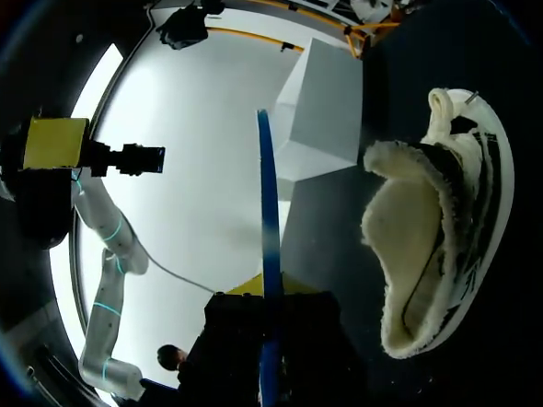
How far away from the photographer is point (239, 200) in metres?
1.478

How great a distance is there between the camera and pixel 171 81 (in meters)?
1.339

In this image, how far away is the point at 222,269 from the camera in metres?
1.452

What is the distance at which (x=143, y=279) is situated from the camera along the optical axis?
1297mm

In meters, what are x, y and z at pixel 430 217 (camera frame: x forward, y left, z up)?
(0.126, -0.136, -0.012)

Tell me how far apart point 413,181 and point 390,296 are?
0.106 metres

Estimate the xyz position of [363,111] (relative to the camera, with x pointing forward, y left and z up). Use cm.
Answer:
(33.7, -18.9, 18.9)

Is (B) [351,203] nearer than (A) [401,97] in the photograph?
No

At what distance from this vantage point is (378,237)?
143 mm

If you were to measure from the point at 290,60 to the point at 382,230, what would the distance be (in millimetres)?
1949

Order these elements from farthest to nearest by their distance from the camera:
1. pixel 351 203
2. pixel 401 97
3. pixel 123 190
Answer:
pixel 123 190, pixel 351 203, pixel 401 97

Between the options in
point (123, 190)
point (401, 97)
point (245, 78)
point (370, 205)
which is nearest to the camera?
point (370, 205)

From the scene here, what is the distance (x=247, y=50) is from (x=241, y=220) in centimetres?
159.8

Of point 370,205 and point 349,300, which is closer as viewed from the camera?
point 370,205

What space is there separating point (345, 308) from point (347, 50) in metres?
2.308

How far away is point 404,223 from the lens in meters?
0.134

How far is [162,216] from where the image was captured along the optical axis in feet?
4.456

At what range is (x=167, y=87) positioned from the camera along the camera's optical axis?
133.5 cm

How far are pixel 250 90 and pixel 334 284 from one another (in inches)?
63.64

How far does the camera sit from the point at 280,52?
1.477m

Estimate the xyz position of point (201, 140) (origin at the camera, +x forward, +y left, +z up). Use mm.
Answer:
(1411, 555, 497)

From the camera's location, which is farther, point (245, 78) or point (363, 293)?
point (245, 78)

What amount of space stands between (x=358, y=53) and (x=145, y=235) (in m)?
2.635
